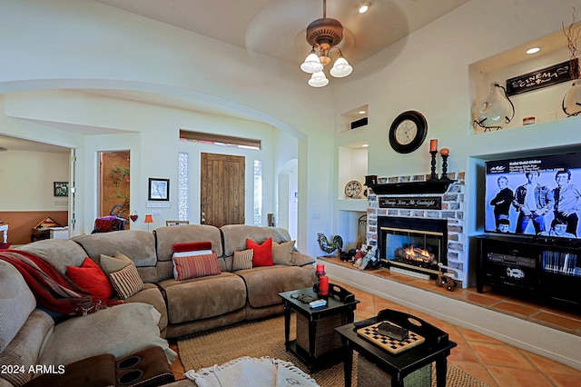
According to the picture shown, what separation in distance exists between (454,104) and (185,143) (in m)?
5.60

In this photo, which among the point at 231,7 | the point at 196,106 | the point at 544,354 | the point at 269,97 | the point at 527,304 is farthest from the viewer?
the point at 196,106

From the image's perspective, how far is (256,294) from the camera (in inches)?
117

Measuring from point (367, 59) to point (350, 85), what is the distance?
504mm

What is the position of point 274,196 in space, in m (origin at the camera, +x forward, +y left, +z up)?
(7.79, 0.45, -0.09)

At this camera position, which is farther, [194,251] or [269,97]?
[269,97]

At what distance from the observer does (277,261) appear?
364 centimetres

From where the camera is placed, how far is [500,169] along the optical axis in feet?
9.96

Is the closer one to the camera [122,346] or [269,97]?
[122,346]

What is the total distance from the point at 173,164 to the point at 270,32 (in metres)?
3.88

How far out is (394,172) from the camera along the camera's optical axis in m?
4.15

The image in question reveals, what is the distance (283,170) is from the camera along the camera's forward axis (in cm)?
761

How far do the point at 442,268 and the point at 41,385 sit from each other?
12.3 feet

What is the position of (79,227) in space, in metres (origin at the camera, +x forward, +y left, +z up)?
(5.94, 4.57, -0.74)

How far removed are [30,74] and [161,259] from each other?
96.1 inches

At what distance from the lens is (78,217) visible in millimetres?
5914

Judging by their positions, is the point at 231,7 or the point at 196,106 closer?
the point at 231,7

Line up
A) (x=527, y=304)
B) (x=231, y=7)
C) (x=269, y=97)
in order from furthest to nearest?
(x=269, y=97) > (x=231, y=7) > (x=527, y=304)

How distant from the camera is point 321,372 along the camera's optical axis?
2164mm

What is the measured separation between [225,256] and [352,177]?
3.01 m

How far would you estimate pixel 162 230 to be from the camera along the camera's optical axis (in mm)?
3307

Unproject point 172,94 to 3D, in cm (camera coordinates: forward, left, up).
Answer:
(403, 174, 146)

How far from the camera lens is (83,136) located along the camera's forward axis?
602cm
